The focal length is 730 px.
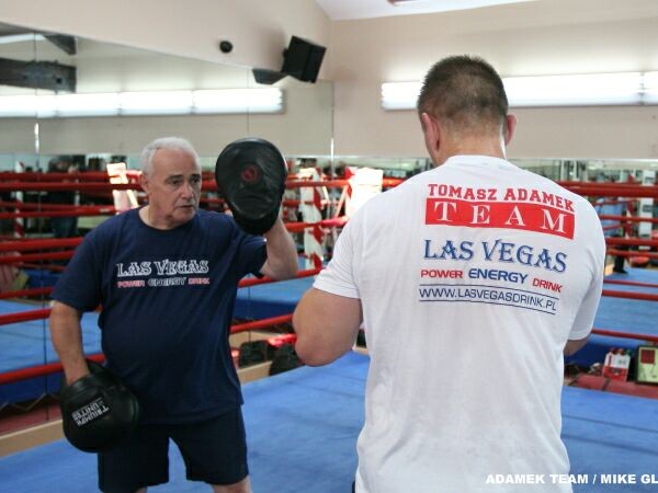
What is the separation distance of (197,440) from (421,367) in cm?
104

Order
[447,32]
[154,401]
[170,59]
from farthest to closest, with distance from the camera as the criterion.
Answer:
[447,32], [170,59], [154,401]

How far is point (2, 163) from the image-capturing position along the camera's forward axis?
3.88 m

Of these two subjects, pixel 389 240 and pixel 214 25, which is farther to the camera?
pixel 214 25

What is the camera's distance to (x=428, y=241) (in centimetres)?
114

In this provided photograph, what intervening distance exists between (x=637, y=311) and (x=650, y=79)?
6.48 ft

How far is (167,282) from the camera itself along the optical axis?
200 centimetres

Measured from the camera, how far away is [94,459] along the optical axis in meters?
2.85

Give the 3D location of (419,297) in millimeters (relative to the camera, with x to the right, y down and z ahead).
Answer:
(142, 80, 1149)

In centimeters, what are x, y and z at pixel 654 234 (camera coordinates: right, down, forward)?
(353, -12, 788)

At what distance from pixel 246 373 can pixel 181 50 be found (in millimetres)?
2095

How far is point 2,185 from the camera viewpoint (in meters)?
3.34

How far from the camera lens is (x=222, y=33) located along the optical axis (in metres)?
4.96

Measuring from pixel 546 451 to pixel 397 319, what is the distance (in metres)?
0.32

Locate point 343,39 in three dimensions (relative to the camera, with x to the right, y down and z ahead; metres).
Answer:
(0.12, -1.69, 6.00)

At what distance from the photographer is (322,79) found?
6.00m

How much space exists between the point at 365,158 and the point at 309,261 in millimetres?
1015

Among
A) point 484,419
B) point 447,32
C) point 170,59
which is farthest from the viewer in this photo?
point 447,32

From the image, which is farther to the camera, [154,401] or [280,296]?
[280,296]

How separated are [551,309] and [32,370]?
265cm

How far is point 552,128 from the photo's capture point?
5.21m

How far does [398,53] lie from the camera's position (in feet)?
18.9

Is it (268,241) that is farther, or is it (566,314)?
(268,241)
